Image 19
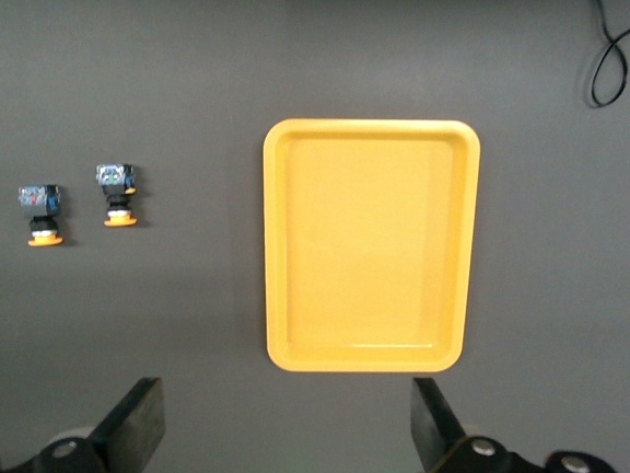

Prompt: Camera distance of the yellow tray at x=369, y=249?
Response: 57.3cm

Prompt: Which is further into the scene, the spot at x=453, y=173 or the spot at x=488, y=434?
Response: the spot at x=488, y=434

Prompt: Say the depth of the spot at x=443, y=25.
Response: 51.9cm

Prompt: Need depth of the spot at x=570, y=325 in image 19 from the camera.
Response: 59.9cm

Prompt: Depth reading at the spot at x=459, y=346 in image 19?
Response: 57.4cm

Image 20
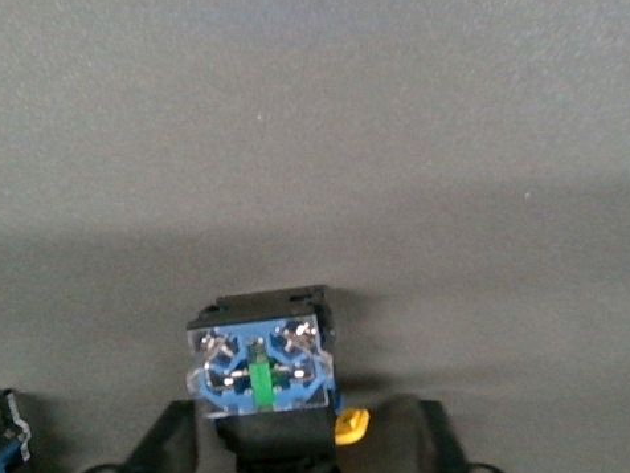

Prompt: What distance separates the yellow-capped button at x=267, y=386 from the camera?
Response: 13.0cm

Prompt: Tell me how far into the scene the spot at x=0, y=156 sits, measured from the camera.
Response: 15.3cm

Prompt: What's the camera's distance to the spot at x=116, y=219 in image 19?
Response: 54.2cm

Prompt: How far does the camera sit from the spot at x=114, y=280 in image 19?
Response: 58.5cm

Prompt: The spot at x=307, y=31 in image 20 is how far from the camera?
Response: 14.0cm

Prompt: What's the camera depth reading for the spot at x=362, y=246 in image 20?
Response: 15.1cm

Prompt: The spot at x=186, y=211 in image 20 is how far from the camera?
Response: 15.2cm

